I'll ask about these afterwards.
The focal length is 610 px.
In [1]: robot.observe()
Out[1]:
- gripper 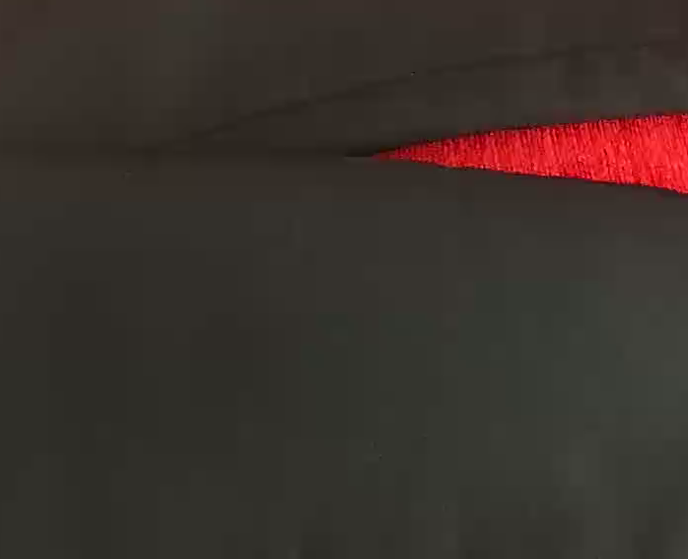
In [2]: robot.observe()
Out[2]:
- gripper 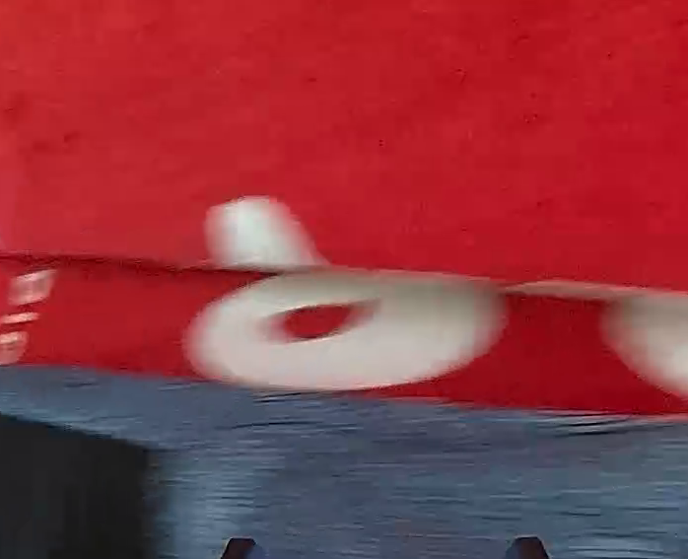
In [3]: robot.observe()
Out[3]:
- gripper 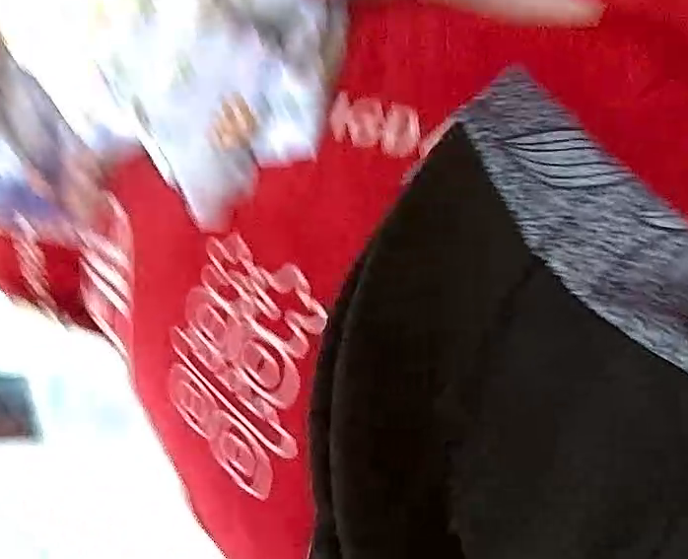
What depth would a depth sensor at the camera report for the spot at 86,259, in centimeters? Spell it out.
eighty-seven centimetres
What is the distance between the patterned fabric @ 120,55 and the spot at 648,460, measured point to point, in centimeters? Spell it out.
fifty-three centimetres
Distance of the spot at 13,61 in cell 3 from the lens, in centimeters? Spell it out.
fifty-five centimetres
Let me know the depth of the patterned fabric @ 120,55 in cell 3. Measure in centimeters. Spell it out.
fifty centimetres
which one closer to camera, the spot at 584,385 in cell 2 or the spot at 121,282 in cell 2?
the spot at 584,385 in cell 2
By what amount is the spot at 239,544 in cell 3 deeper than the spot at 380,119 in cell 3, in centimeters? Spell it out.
seven centimetres
